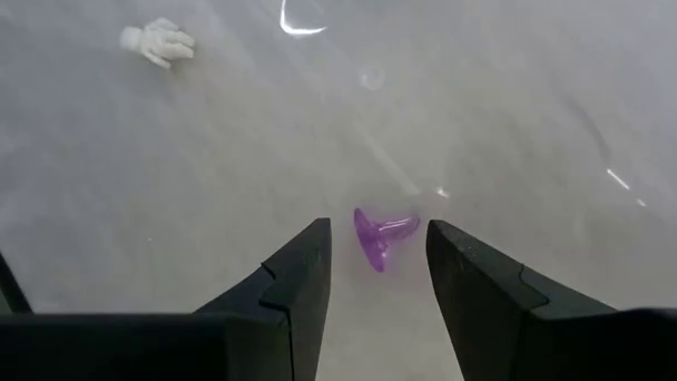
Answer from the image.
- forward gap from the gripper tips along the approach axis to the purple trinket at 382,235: 1.0 inches
